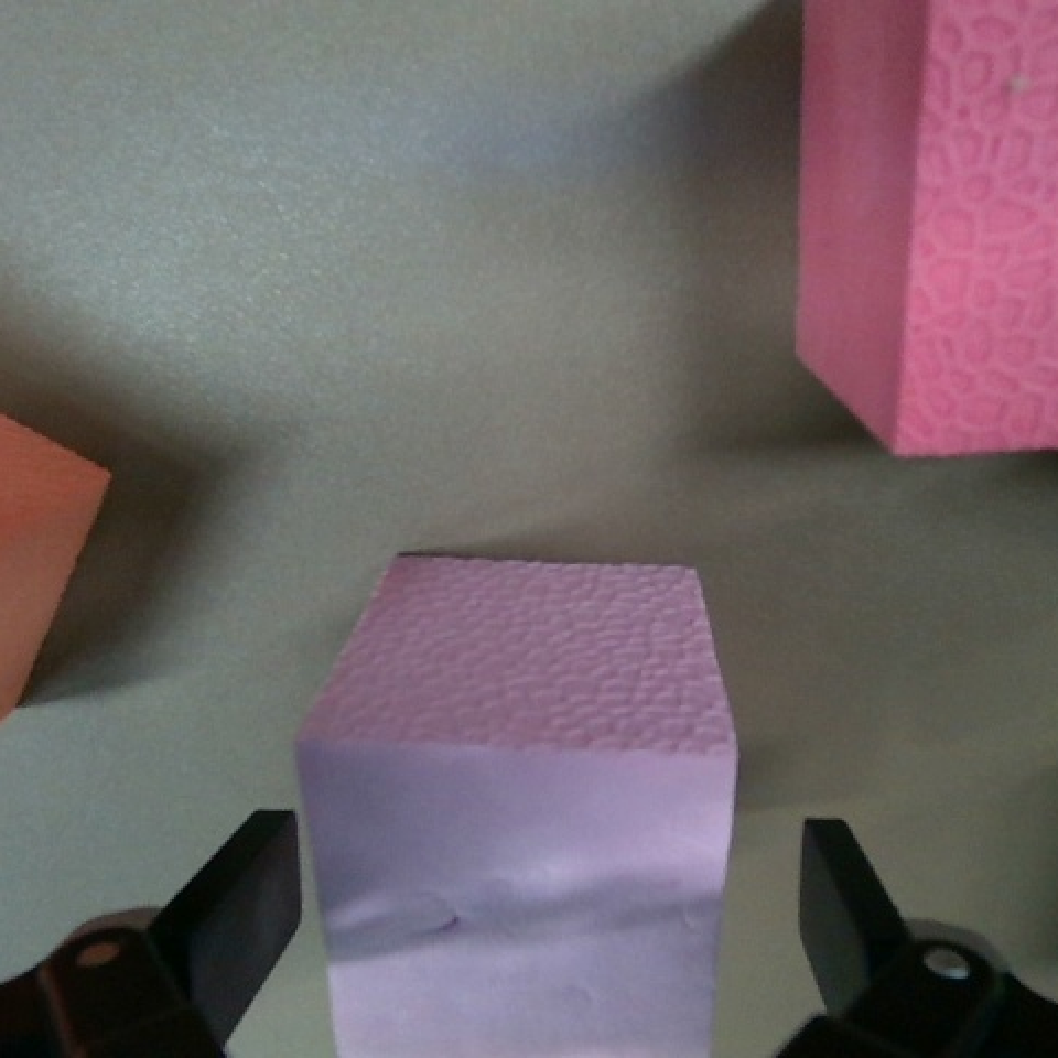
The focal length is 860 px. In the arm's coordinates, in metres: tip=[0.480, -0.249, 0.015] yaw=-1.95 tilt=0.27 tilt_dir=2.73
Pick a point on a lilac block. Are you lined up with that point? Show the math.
Lilac block: pixel (521, 772)
Where the gripper would land: (550, 861)
Offset right in the image ≈ 0.001 m
Offset up in the image ≈ 0.049 m
Image right, in the arm's axes = (cos(yaw), sin(yaw)) = (cos(-1.95), sin(-1.95)) = (-0.370, -0.929)
Image up, in the arm's axes = (-sin(yaw), cos(yaw)) = (0.929, -0.370)
Move = offset right × image right + offset up × image up = 0.001 × (-0.370, -0.929) + 0.049 × (0.929, -0.370) = (0.045, -0.019) m
Goal = tip + move = (0.480, -0.249) + (0.045, -0.019) = (0.525, -0.268) m
Distance to move = √(0.045² + (-0.019)²) = 0.049 m
Lined up (within 0.02 m)? 0.049 ≥ 0.02, so no
